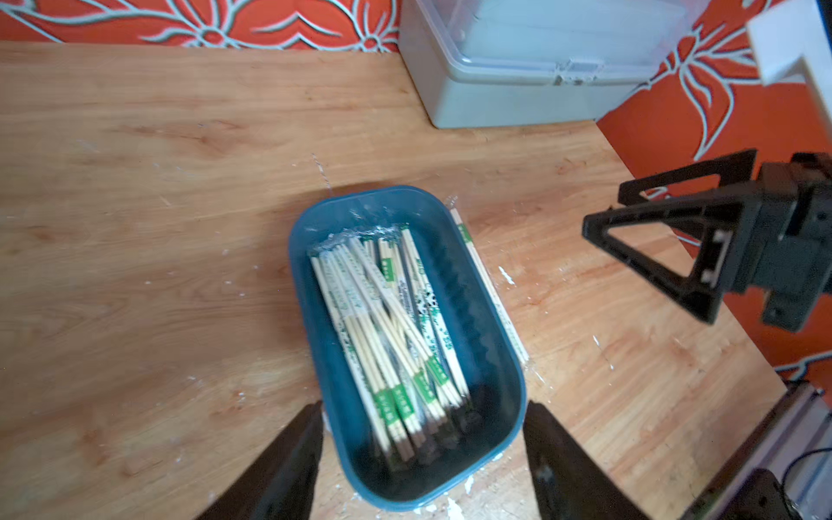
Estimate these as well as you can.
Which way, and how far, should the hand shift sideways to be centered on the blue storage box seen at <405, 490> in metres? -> 0.01 to the left
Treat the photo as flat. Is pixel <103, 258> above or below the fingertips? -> above
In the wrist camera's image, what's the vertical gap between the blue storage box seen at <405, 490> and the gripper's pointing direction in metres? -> 0.16 down
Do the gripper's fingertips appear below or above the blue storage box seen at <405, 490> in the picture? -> above
